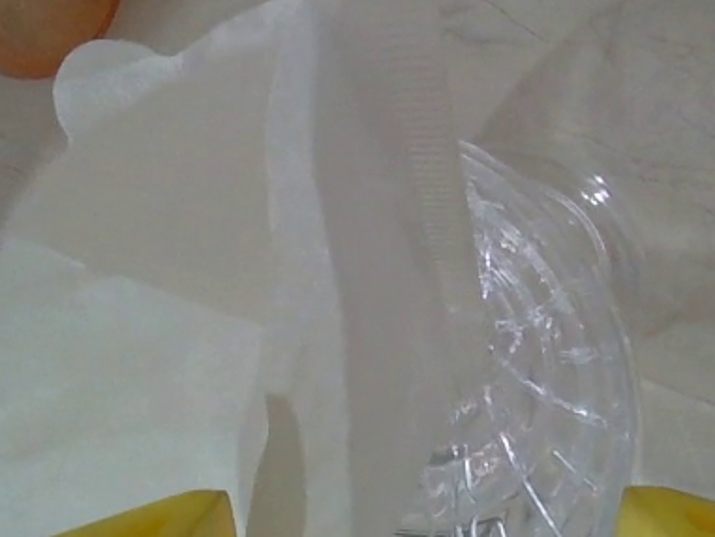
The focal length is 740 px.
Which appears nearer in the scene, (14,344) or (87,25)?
(14,344)

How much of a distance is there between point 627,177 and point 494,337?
0.080 m

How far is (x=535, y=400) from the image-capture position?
0.292m

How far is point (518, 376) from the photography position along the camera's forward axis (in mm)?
293

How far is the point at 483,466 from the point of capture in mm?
303

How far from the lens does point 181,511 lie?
85 millimetres

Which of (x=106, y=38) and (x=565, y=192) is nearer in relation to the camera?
(x=565, y=192)

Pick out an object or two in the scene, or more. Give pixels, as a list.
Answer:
- filter (177, 306)

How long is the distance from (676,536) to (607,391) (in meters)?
0.220

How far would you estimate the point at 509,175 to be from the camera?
0.288 m

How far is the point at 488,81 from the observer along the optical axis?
0.287m

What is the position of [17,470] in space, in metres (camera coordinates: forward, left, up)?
(0.116, 0.051, -0.031)

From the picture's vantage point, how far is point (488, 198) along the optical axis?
29.0cm

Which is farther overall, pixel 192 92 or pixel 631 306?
pixel 631 306

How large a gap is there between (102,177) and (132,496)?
0.048 m

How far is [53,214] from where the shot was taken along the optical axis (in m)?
0.109

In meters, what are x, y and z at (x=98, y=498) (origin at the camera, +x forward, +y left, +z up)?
(0.115, 0.039, -0.035)

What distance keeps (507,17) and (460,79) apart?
0.030 m
